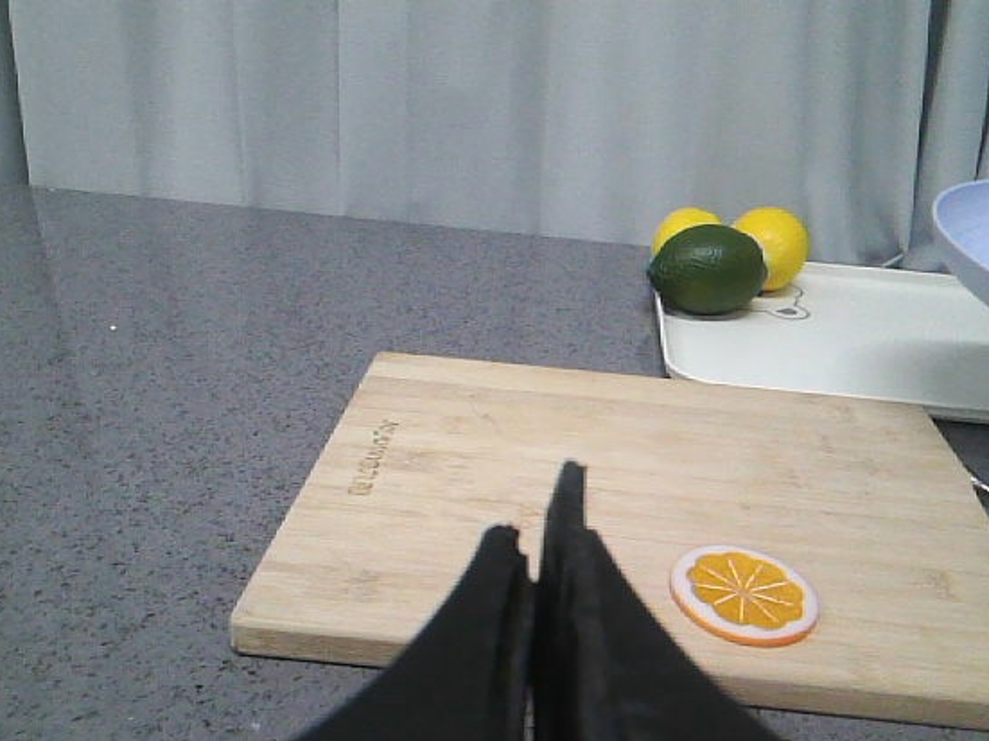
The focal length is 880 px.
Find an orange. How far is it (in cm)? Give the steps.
Position in the image: (738, 592)
Edges: (671, 572), (816, 620)
Span in the image = √((816 − 671)² + (620 − 572)²) = 153 px
Physical span ≈ 5.9 cm
Distance from the camera = focal length × physical span / span in the image = 880 × 5.9 / 153 = 33.9 cm
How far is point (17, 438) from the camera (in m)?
0.454
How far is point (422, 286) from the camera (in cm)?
69.9
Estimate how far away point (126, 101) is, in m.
0.801
